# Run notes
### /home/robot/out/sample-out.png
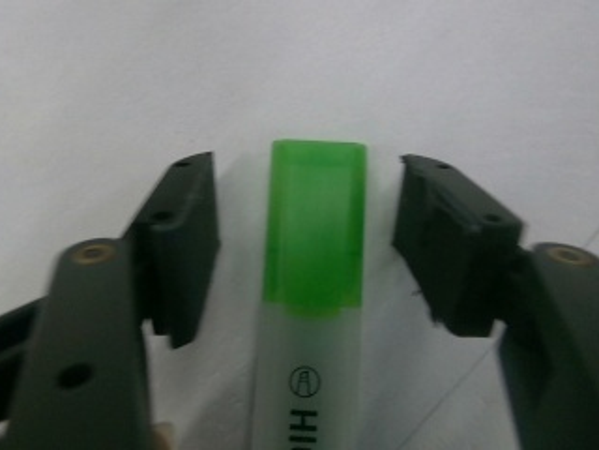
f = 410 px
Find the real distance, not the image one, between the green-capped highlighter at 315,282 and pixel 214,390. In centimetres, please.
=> ~4.1 centimeters
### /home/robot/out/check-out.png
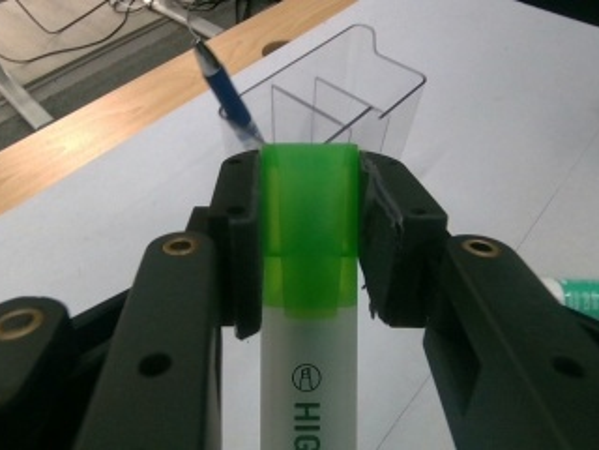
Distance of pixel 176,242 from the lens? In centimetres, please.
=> ~8.0 centimeters
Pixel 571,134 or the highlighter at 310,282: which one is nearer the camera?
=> the highlighter at 310,282
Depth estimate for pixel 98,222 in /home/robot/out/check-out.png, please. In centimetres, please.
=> ~29.4 centimeters
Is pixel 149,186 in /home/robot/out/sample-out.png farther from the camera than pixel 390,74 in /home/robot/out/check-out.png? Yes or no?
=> no
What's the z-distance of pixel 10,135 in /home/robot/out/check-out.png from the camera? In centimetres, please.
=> ~125.2 centimeters
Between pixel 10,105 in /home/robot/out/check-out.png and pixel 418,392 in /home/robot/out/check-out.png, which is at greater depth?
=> pixel 10,105 in /home/robot/out/check-out.png
